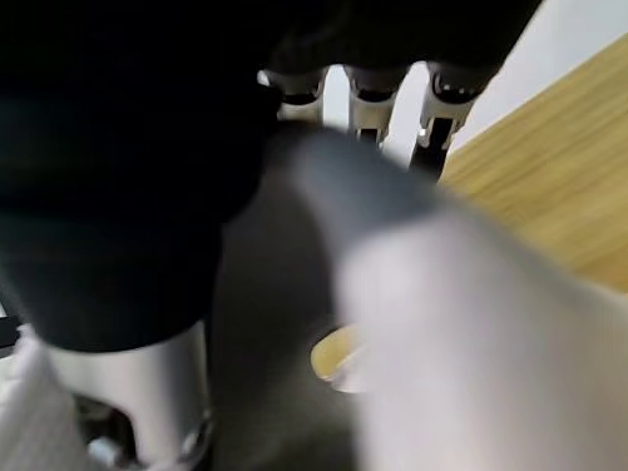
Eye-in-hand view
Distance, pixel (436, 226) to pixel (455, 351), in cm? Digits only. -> 1.7
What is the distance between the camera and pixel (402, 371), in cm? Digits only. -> 4.3
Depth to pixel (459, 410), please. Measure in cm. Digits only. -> 3.9
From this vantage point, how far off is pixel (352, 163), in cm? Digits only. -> 6.0
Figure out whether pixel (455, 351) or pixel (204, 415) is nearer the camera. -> pixel (455, 351)
